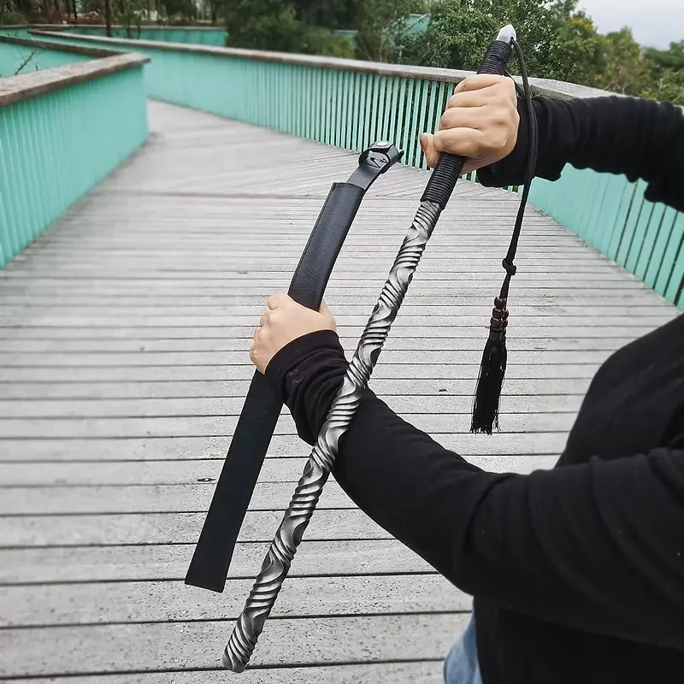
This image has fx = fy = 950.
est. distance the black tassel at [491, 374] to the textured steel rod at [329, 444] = 35.8 cm
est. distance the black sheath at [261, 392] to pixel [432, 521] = 19.7 cm
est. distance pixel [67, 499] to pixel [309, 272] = 79.5 cm
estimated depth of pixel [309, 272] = 84.7 cm
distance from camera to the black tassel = 106.2 cm
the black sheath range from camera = 82.7 cm
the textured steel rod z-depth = 75.4 cm
